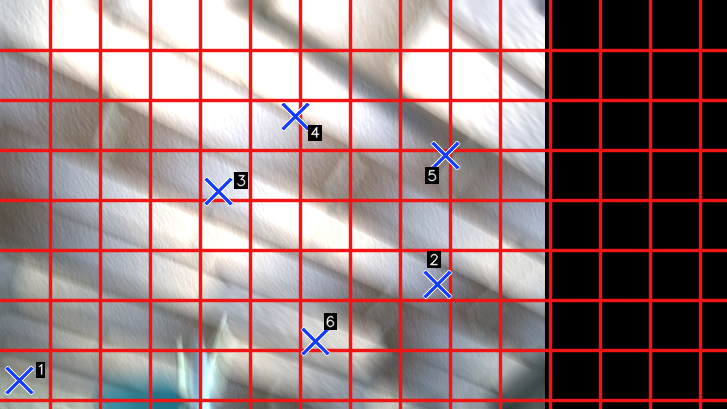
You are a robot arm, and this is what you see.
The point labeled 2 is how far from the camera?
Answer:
70.4 centimeters
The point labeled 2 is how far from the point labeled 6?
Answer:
22.8 centimeters
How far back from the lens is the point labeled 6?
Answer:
69.9 centimeters
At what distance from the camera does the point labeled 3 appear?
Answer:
52.0 centimeters
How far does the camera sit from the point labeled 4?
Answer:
50.4 centimeters
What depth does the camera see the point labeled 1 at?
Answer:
53.3 centimeters
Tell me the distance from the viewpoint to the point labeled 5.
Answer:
59.3 centimeters
